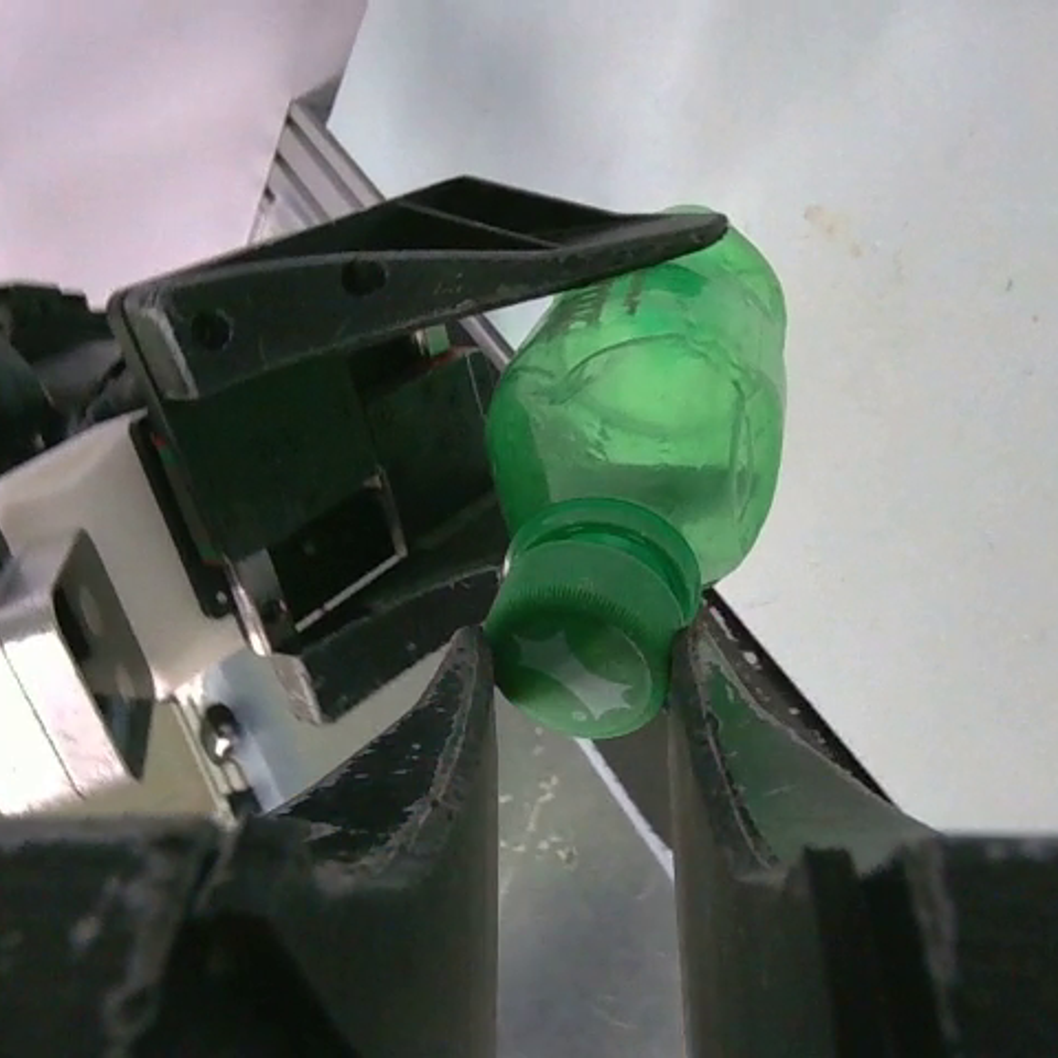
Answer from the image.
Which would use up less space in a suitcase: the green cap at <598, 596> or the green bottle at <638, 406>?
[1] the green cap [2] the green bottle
1
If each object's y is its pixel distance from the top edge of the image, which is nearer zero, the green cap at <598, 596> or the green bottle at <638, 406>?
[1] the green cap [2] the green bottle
2
